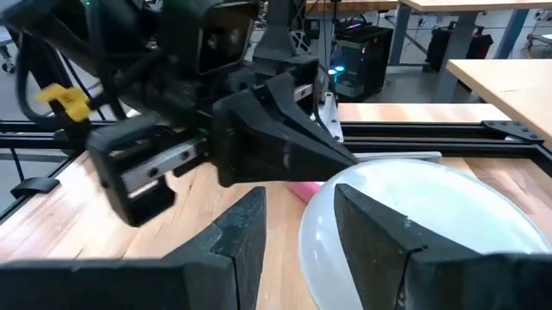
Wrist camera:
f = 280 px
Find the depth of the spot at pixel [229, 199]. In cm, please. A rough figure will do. It's roughly 36 centimeters from the lens.
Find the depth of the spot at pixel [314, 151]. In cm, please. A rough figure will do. It's roughly 15 centimeters from the lens.
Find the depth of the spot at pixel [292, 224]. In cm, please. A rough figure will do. It's roughly 33 centimeters from the lens.
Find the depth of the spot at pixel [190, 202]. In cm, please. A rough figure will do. It's roughly 36 centimeters from the lens.
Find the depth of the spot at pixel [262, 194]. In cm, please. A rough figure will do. It's roughly 10 centimeters from the lens.
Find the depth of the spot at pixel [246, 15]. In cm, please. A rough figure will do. It's roughly 17 centimeters from the lens.
